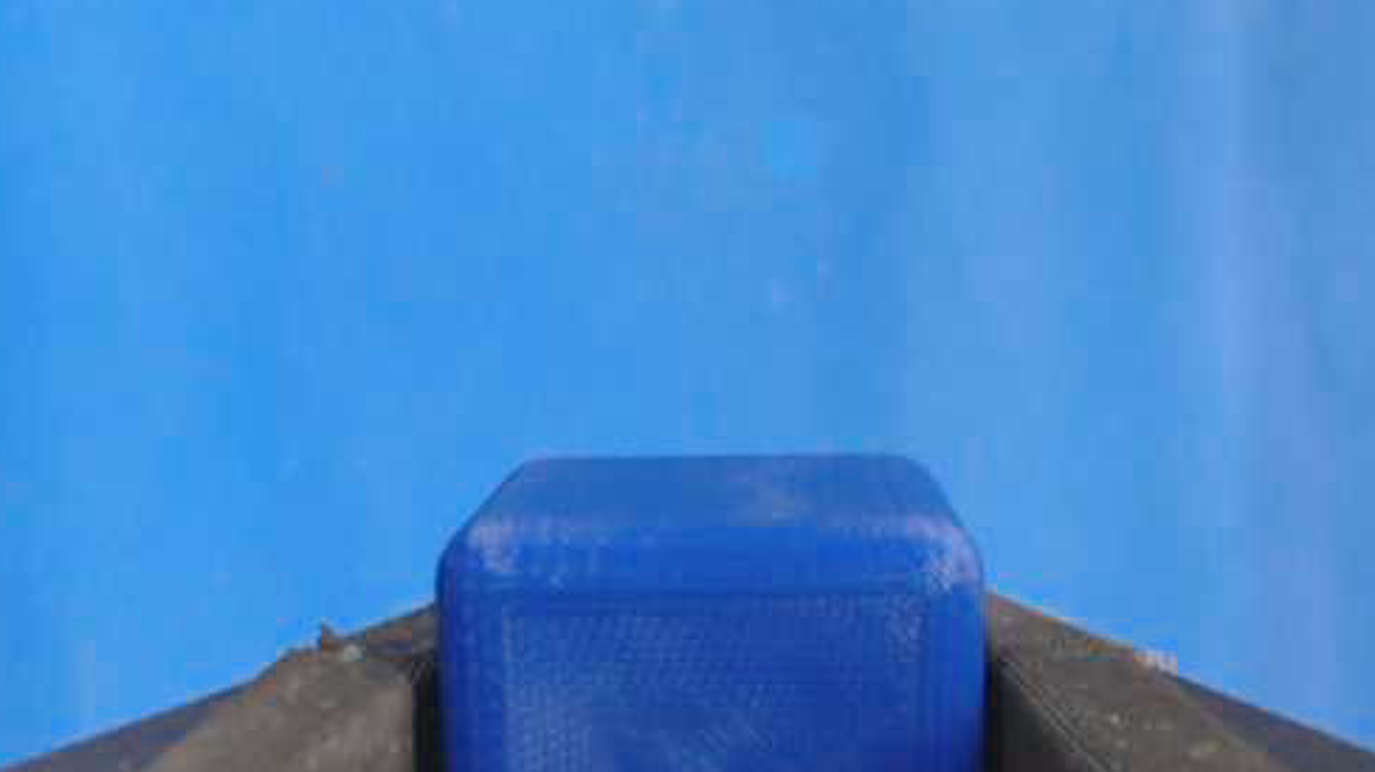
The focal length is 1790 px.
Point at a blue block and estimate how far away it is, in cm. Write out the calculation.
Pixel: (714, 756)
Endpoints: (446, 757), (981, 757)
Span in the image = 981 - 446 = 535 px
Physical span ≈ 3.9 cm
Depth = focal length × physical span / span in the image = 1790 × 3.9 / 535 = 13.0 cm
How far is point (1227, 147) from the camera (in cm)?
33.8
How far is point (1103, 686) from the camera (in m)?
0.127
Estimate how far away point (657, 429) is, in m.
0.346
